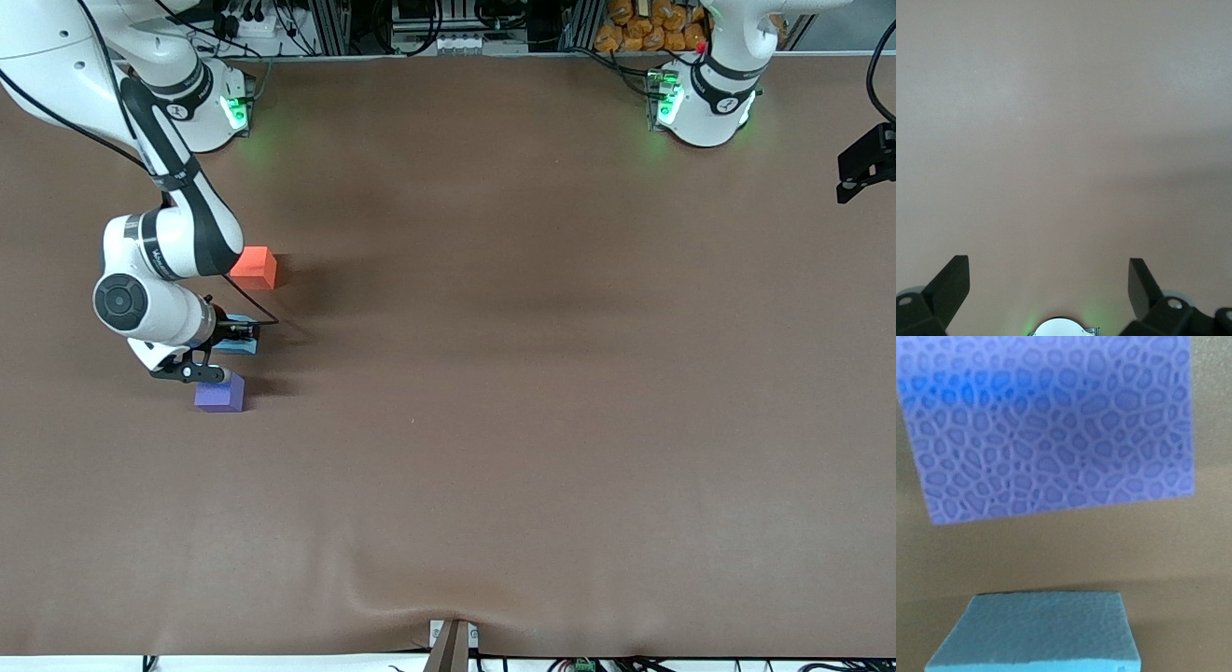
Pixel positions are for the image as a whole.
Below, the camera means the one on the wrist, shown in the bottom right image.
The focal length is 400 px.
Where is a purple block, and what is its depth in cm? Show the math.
Position in the image: (1040, 404)
Endpoints: (901, 407), (1191, 400)
Span in pixels = sqrt((1191 - 901)^2 + (407 - 400)^2) = 290 px
Real span: about 9.3 cm
Depth = focal length * real span / span in pixels = 400 * 9.3 / 290 = 12.8 cm
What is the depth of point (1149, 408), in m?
0.129
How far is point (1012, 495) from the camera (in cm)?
13.4
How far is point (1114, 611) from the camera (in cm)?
14.2
